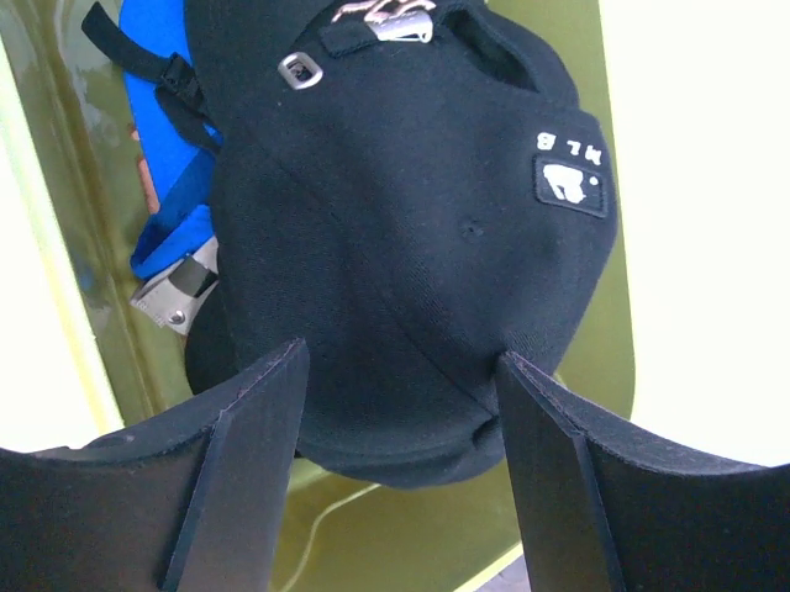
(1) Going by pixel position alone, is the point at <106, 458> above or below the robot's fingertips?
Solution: below
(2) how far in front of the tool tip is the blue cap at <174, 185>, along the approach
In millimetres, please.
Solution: 111 mm
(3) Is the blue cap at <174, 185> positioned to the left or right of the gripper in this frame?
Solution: left
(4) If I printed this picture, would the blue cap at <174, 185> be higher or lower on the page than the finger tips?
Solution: higher
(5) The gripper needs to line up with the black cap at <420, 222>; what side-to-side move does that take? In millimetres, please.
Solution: 5 mm to the right
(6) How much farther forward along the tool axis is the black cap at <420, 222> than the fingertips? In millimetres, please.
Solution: 27 mm
